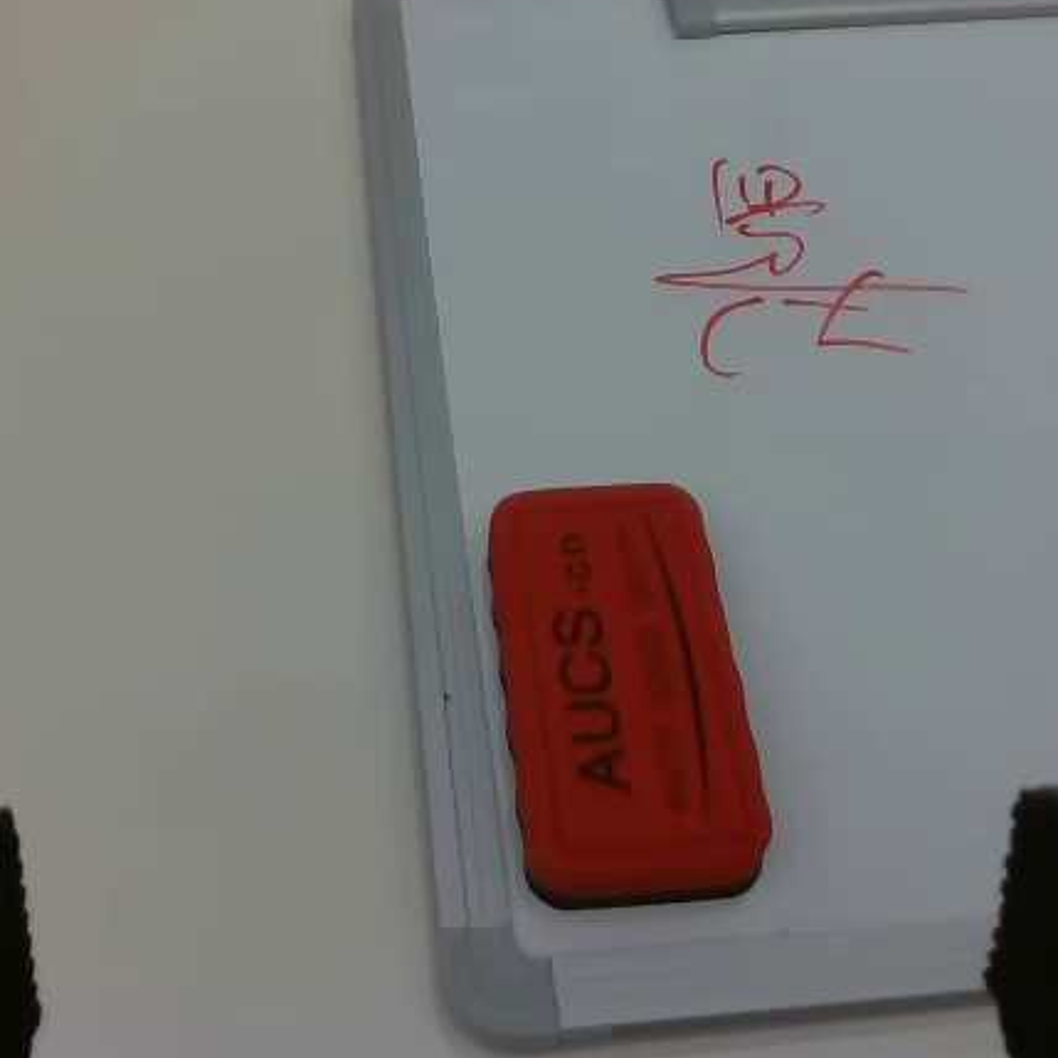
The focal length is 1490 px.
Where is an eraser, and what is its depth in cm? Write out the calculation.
Location: (622, 699)
Edge pixels: (507, 709), (741, 680)
Span in pixels = sqrt((741 - 507)**2 + (709 - 680)**2) = 236 px
Physical span ~ 5.9 cm
Depth = focal length * physical span / span in pixels = 1490 * 5.9 / 236 = 37.2 cm
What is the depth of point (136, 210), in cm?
50.6
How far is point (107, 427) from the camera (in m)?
0.448
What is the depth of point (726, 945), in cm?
35.1
